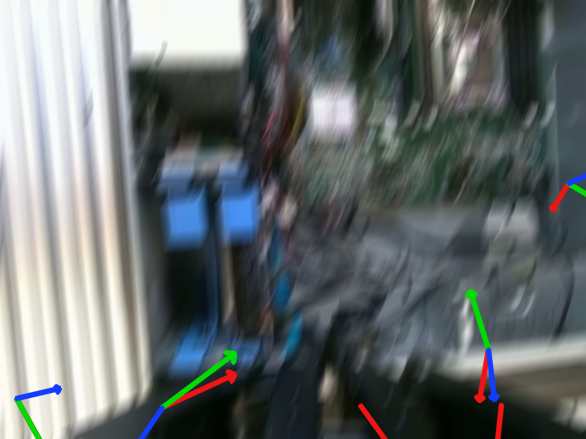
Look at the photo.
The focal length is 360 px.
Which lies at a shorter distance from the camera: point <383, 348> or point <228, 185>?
point <228, 185>
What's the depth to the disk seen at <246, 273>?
~8.5 in
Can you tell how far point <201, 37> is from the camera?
~7.7 in
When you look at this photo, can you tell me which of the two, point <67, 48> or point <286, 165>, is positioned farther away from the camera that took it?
point <67, 48>
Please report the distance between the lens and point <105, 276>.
~13.6 in
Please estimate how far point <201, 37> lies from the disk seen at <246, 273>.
~5.3 in
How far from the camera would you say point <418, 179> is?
~14.8 in
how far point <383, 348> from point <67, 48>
~15.3 in
